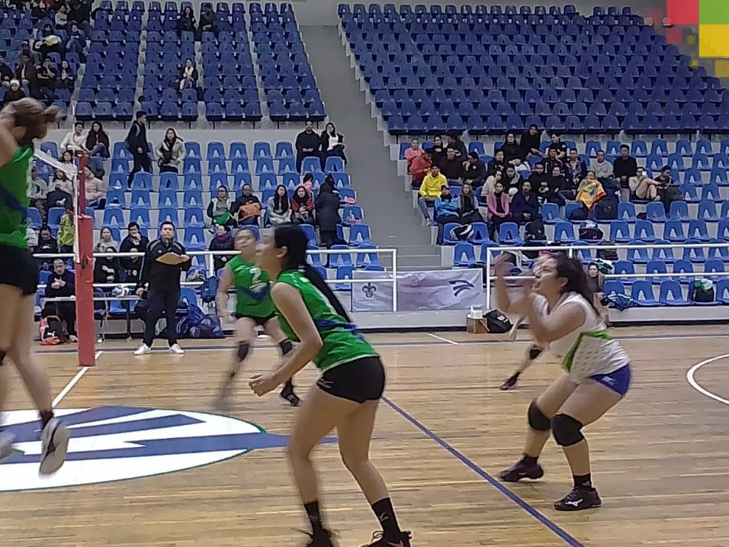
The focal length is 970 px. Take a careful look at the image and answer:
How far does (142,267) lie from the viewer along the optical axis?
1395 centimetres

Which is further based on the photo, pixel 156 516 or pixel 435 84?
pixel 435 84

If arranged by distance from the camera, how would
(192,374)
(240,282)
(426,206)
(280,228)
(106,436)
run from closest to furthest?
1. (280,228)
2. (106,436)
3. (240,282)
4. (192,374)
5. (426,206)

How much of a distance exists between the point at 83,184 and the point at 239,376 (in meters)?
2.93

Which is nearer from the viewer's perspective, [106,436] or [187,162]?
[106,436]

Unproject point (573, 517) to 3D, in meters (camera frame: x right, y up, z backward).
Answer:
(1.17, -1.37, -5.42)

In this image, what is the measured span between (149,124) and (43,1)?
624 centimetres

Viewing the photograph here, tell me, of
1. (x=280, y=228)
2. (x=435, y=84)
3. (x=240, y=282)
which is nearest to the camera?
(x=280, y=228)

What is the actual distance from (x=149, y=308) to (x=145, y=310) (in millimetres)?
414

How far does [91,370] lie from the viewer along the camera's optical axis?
450 inches

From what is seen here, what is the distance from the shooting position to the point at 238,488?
19.9 feet

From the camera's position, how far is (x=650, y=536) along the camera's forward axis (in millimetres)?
5090

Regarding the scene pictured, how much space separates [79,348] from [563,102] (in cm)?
1397

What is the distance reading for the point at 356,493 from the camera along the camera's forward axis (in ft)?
19.5

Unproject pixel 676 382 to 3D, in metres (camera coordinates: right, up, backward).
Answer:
(3.35, -1.18, -10.47)

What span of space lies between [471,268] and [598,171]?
4.90 metres

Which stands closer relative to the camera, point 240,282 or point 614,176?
point 240,282

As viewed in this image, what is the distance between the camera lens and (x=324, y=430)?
447cm

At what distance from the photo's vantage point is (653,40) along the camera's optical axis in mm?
25915

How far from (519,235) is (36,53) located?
11.4 meters

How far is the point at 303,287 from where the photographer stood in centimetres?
445

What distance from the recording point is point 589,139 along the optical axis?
21.7m

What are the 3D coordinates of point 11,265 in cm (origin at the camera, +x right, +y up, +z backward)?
(-160, 4, -436)
